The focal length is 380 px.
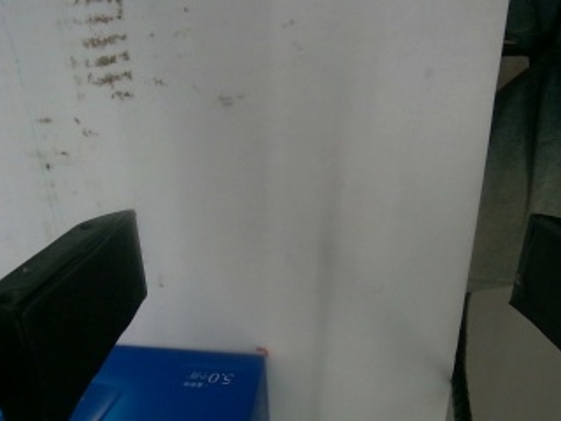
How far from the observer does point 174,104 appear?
9.69 inches

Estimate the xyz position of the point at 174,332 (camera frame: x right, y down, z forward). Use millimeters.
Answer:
(-83, 96, 301)

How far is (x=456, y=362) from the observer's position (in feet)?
0.921

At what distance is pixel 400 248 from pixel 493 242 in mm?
155

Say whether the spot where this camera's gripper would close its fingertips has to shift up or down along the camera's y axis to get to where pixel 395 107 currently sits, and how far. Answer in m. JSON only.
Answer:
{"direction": "up", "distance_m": 0.070}

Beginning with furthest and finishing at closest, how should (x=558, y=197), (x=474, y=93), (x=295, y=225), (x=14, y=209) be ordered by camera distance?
(x=558, y=197)
(x=14, y=209)
(x=295, y=225)
(x=474, y=93)

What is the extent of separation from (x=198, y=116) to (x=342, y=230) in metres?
0.121

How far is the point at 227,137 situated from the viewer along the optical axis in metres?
0.249

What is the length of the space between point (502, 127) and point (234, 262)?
0.271 metres

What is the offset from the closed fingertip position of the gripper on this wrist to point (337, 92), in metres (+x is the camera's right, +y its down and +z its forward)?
(0.023, -0.080, 0.119)

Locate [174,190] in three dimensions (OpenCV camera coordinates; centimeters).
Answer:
(-7.3, -1.4, 26.4)

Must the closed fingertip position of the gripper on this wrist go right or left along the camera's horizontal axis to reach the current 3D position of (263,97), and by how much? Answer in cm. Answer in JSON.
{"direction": "left", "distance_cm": 2.3}

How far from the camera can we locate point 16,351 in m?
0.059

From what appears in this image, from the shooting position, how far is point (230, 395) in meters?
0.261

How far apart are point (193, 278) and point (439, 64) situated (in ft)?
0.714

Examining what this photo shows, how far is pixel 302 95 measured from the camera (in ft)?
0.772

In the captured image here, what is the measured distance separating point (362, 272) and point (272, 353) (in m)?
0.097

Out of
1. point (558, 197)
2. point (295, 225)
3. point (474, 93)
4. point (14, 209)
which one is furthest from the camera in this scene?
point (558, 197)

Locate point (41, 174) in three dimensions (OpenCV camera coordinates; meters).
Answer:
(-0.170, -0.026, 0.273)

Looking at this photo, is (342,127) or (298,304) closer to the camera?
(342,127)

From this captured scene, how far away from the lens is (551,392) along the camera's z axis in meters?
0.987

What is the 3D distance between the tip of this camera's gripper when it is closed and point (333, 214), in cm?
14.5

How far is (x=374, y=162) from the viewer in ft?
0.796

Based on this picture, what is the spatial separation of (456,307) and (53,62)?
1.044 feet

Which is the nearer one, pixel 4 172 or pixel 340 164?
pixel 340 164

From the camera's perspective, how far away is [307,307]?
28.0cm

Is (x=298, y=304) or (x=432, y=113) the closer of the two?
(x=432, y=113)
